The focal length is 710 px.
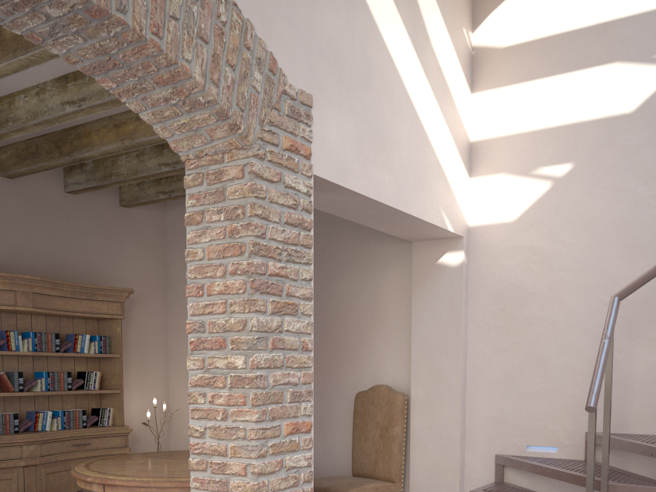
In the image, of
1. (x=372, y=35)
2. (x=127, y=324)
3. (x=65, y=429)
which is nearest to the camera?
(x=372, y=35)

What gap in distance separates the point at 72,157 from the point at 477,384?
3074 mm

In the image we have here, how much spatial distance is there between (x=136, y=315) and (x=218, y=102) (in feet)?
12.1

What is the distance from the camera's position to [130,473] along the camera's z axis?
12.7ft

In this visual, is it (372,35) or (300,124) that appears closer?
(300,124)

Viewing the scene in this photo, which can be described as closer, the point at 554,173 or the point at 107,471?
the point at 107,471

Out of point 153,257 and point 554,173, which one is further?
point 153,257

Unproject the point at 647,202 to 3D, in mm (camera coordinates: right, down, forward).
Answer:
(1917, -251, 4424)

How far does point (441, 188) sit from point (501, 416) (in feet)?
5.08

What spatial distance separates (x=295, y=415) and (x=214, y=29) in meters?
1.57

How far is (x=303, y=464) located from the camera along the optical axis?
315 cm

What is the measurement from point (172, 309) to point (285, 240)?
3552 mm

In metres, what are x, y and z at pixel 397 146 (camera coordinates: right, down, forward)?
(0.39, -0.53, 4.21)

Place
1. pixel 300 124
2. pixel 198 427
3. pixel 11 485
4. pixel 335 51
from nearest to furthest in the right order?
pixel 198 427
pixel 300 124
pixel 335 51
pixel 11 485

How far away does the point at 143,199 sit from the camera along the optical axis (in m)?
6.09

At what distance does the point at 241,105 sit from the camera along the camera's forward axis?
3.06m

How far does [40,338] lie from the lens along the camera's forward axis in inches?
204

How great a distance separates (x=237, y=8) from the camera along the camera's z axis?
123 inches

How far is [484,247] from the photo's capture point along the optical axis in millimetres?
4950

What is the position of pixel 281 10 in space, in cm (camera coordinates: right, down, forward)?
(-19, -97, 339)

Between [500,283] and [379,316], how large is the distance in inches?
37.3

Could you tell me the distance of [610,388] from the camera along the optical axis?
3385 mm

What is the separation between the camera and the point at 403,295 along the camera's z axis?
523 centimetres
